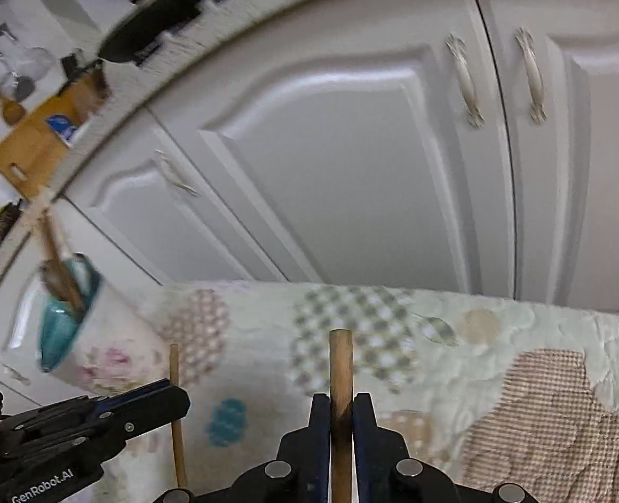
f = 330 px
What distance separates the teal-rimmed cup at (64, 311) from the camera?
about 0.225 m
Which has the lower depth value, pixel (239, 468) or pixel (531, 185)?
pixel (239, 468)
Pixel (363, 366) — depth?
about 0.208 m
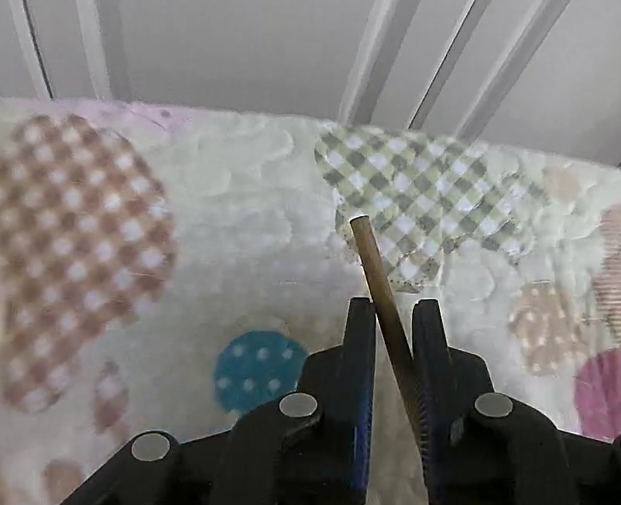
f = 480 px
What distance separates the thin wooden chopstick at (378, 273) from the camera?
about 0.151 m
Which has the lower depth value, pixel (312, 425) or the quilted patchwork cloth at (103, 207)?
pixel (312, 425)
Pixel (443, 260) — depth?
about 0.223 m
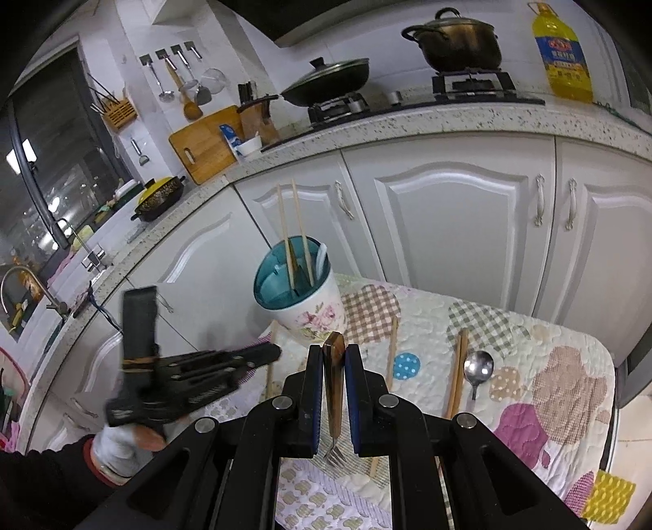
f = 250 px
What distance separates the single chopstick at (392, 351) from the camera?
about 0.336 m
Which has the lower depth value, the brown-handled fork at (334, 391) or the metal spoon at (479, 367)?
the brown-handled fork
The cutting board at (204, 143) — depth?
about 0.867 m
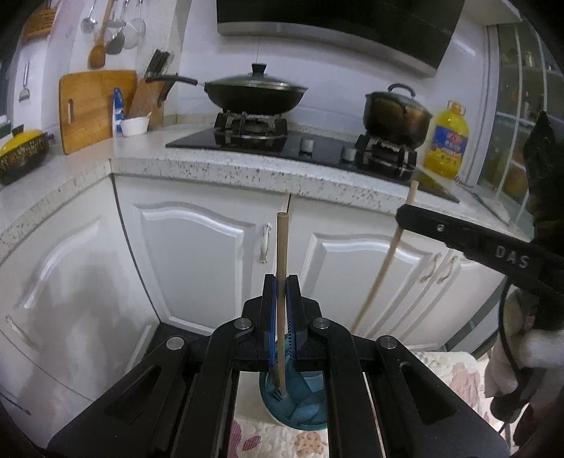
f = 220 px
What distance separates the pot at (396, 116) from the camera?
about 0.476 m
Which has the lower depth value, the wok at (253, 95) or the speckled counter at (246, 169)?
the speckled counter
The knife block at (149, 95) — depth?
about 0.580 m
